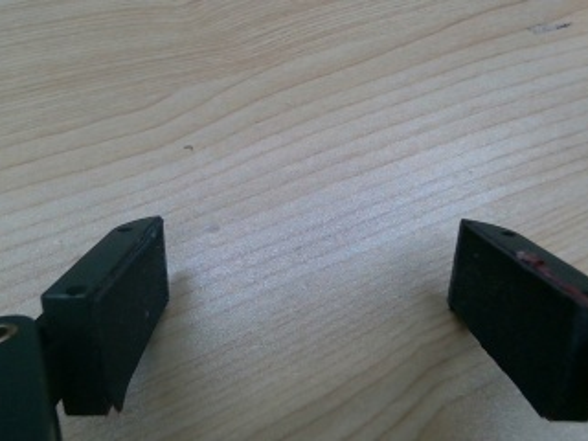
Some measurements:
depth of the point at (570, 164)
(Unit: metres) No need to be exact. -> 0.13 m
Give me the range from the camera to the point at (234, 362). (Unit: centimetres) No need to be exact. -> 10 cm
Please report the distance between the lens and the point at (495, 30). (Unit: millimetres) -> 164 mm
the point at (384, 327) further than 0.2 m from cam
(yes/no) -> no
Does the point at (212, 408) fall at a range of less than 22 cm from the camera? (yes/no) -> yes
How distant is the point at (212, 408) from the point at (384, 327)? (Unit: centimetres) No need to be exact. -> 5 cm
